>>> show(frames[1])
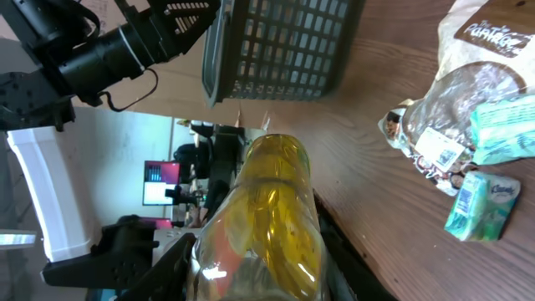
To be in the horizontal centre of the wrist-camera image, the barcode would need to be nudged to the left.
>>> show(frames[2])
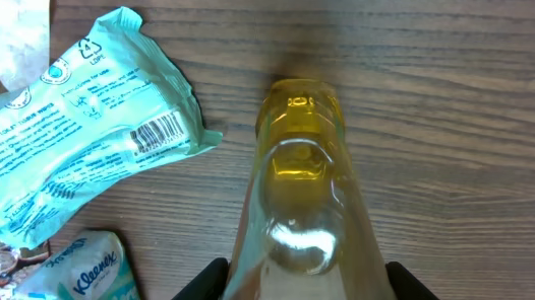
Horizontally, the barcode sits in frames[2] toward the left.
